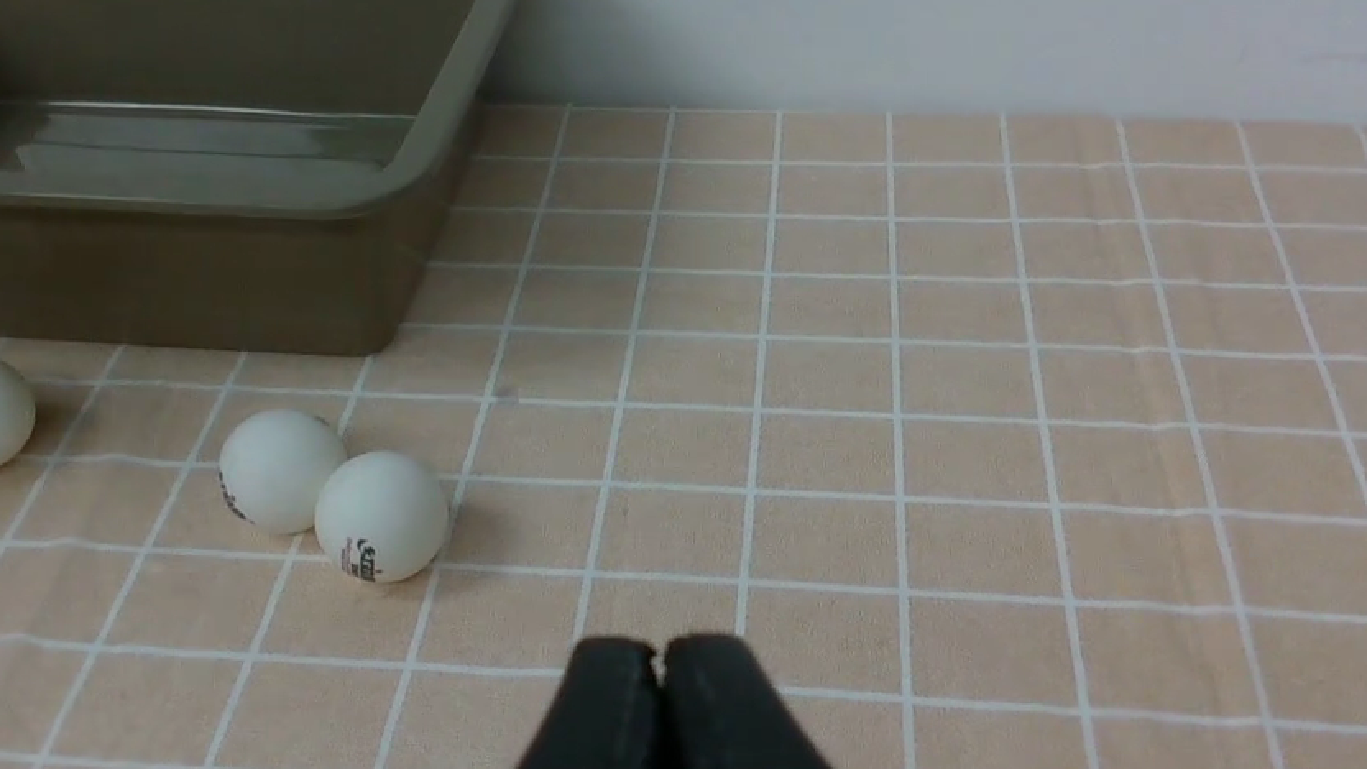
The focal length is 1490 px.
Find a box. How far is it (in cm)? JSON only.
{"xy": [68, 186], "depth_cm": 48.7}
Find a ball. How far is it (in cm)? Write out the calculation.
Pixel: (382, 515)
Opposite edges: (336, 470), (429, 563)
Span in the image = sqrt((429 - 336)^2 + (563 - 470)^2) = 132 px
Physical span ≈ 4.0 cm
Distance from the camera = focal length * physical span / span in the image = 1490 * 4.0 / 132 = 45.2 cm
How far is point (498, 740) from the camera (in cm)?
41.8
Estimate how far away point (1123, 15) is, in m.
0.61
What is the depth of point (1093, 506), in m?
0.47
